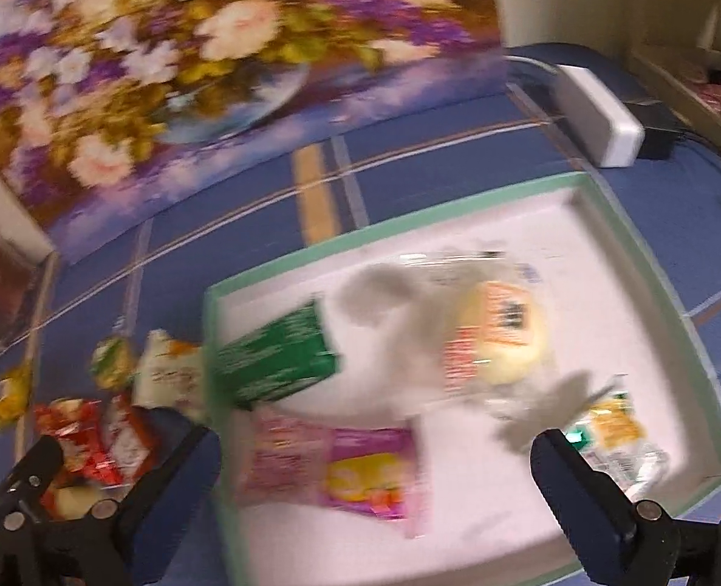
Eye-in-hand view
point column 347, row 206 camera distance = 0.31 metres
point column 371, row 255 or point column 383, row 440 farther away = Point column 371, row 255
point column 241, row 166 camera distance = 0.37 metres
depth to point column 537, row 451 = 0.09 metres
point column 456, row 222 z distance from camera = 0.25 metres
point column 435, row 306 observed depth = 0.24 metres
